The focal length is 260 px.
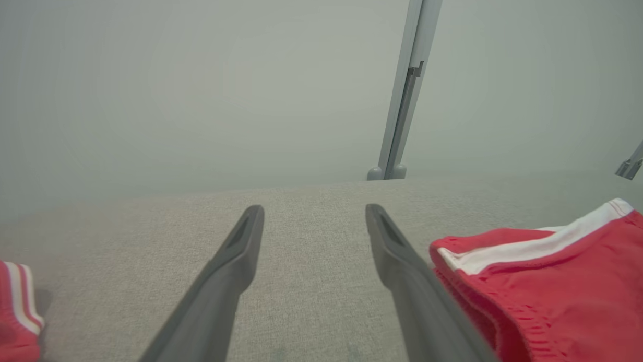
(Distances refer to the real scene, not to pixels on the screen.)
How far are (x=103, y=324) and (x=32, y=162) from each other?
56.9 cm

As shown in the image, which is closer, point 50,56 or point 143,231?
point 143,231

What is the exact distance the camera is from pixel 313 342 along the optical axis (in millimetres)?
170

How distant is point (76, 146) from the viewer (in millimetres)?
508

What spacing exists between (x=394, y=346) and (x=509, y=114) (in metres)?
0.785

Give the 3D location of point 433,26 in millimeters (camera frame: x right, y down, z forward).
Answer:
(244, -334, 564)

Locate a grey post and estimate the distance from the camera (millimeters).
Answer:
(404, 99), 642 millimeters

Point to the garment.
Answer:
(548, 287)

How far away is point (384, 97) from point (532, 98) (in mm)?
442

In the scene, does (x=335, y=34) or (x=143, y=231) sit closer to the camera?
(x=143, y=231)

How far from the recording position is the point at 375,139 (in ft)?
2.203

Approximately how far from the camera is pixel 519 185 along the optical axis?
404mm

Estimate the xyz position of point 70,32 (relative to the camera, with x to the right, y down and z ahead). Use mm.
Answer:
(-430, -257, 420)

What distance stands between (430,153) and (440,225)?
49.7cm

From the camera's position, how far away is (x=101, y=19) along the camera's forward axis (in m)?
0.425

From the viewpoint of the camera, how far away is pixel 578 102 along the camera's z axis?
29.22 inches

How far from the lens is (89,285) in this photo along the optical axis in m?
0.203

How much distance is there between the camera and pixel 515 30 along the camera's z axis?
23.56 inches

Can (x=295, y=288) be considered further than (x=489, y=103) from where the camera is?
No
